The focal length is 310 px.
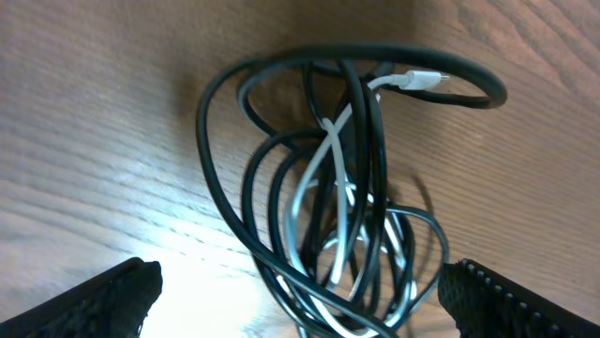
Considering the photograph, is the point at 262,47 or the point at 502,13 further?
the point at 502,13

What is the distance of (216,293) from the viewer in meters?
0.179

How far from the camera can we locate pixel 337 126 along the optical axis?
0.117m

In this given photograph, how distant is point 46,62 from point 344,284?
0.198 m

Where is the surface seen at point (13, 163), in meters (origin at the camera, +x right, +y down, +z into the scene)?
(-0.135, -0.003, 0.141)

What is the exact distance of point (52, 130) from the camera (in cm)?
14.2

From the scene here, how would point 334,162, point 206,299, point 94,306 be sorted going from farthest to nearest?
point 206,299
point 334,162
point 94,306

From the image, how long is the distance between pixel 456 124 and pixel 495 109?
31mm

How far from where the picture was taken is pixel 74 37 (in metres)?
0.137

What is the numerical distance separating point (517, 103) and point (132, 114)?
236mm

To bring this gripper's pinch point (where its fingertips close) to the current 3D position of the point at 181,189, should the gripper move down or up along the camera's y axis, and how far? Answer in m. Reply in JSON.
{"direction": "up", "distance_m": 0.023}

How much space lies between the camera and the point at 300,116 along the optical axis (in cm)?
16.9

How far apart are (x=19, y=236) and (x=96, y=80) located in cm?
8.6

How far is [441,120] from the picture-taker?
19.2 cm

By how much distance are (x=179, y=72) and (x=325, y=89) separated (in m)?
0.077

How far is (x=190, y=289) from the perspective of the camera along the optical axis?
17.4cm

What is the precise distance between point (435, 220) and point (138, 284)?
171mm

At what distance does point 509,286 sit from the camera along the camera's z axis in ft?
0.235

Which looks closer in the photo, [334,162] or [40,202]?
[334,162]

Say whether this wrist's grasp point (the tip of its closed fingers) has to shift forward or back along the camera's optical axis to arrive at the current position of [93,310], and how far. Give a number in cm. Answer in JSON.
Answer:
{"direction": "back", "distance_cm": 3.1}

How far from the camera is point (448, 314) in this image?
0.286 ft

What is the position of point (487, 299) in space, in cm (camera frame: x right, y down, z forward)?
(4.4, 3.1, 7.1)

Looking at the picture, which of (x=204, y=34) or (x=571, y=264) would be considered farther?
(x=571, y=264)

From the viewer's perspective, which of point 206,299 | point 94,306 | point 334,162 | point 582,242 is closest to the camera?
point 94,306

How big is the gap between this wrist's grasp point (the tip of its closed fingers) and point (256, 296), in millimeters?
103

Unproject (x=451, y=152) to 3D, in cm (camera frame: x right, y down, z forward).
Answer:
(9.7, -1.1, 19.8)

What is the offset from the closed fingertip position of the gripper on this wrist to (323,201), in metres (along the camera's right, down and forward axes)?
(0.010, -0.021, 0.031)
